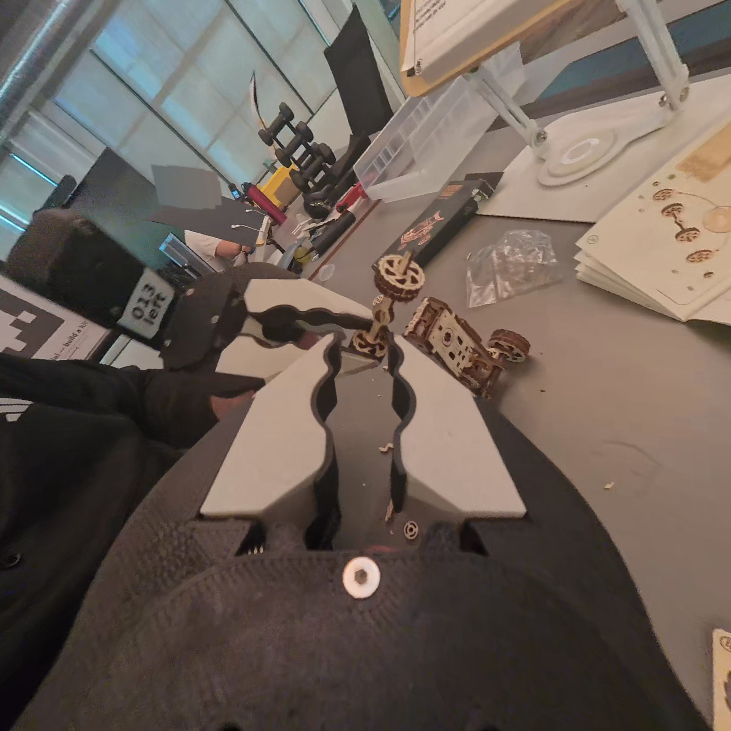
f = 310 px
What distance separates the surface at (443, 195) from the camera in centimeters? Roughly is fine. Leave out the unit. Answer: 47
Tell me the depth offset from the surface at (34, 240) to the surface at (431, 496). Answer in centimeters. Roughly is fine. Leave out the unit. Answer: -8
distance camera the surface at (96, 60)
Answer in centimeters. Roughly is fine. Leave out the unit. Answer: 352
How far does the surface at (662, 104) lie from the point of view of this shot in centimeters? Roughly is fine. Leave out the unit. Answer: 28
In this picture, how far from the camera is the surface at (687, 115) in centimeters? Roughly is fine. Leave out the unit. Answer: 28
